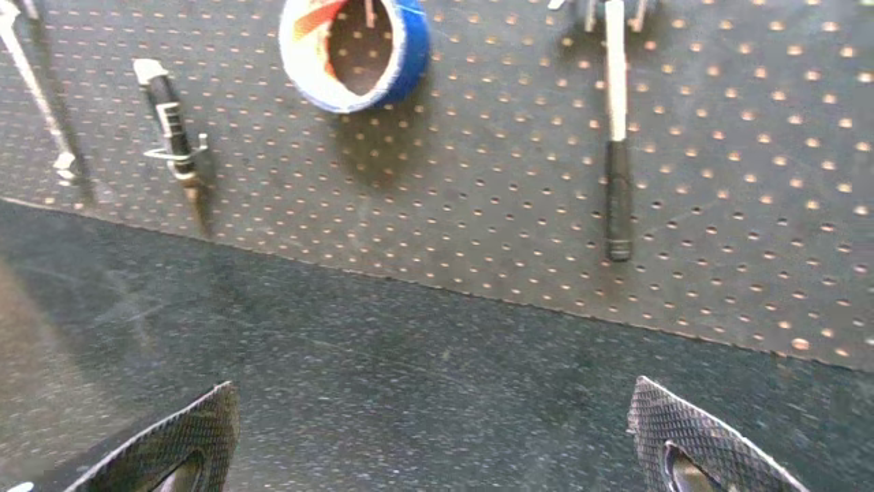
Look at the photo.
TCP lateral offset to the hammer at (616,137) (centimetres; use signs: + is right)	+11.2
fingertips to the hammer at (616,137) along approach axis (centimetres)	21.3
